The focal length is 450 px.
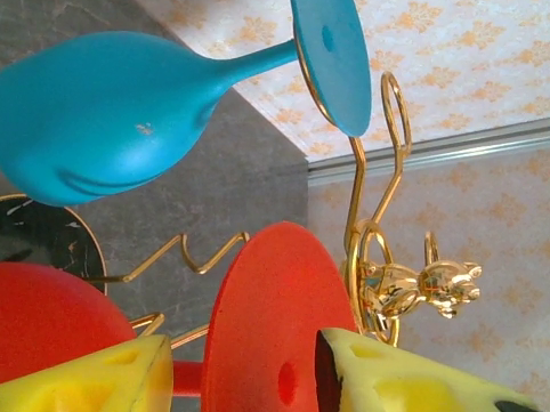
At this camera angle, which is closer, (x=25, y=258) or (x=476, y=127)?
(x=25, y=258)

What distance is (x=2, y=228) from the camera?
326 mm

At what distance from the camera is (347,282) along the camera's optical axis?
0.618 feet

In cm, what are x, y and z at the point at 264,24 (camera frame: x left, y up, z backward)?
(1.4, 23.5, -57.0)

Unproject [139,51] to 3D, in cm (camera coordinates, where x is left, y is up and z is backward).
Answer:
(5.8, 6.7, -18.7)

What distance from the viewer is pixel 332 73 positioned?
16.0 cm

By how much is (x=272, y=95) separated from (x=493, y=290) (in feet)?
1.592

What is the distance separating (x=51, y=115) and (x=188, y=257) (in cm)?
36.3

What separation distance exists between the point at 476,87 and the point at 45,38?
60.1cm

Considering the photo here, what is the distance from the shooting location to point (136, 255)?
1.556 feet

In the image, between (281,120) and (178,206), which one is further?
(281,120)

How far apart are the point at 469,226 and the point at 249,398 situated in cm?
80.4

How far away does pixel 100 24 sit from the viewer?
18.24 inches

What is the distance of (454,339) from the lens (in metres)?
0.775

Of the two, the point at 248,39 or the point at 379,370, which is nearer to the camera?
the point at 379,370

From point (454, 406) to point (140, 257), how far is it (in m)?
0.449

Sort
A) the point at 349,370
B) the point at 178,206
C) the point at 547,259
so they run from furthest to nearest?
the point at 547,259 → the point at 178,206 → the point at 349,370

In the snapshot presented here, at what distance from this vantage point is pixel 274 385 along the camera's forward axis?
9.6cm

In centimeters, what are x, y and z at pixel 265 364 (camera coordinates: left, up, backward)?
(0.2, -3.3, -9.4)

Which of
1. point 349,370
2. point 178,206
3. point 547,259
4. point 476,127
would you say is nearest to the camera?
point 349,370

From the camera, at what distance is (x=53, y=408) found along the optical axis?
2.76 inches

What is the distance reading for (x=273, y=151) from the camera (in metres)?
0.799

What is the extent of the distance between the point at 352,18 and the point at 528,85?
0.619m
